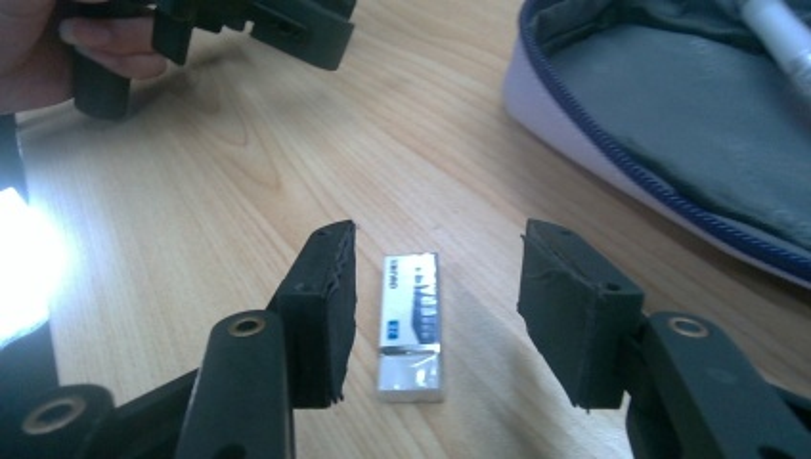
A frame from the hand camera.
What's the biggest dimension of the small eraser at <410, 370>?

About 4.3 centimeters

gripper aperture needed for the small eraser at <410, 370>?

About 1.7 centimeters

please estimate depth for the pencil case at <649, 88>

About 16.7 centimeters

